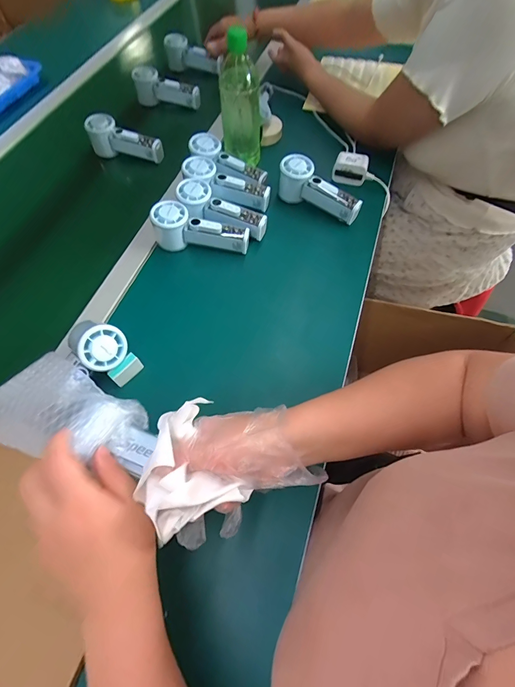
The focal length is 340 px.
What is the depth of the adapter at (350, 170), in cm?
63.2
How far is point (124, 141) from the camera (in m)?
0.67
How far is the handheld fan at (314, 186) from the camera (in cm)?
58.2
